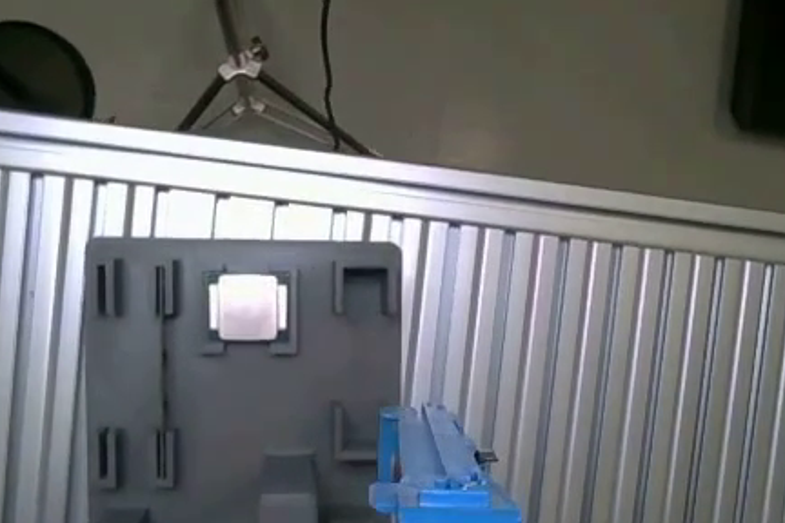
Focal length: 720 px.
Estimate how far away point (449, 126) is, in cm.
131.3
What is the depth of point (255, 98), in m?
1.097
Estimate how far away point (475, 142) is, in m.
1.320
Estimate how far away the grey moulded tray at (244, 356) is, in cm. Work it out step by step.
Actual span ≈ 19.7 cm
Edges: (88, 404), (391, 404)
Span in the image = 391 − 88 = 303 px
Depth = focal length × actual span / span in the image = 720 × 19.7 / 303 = 46.8 cm
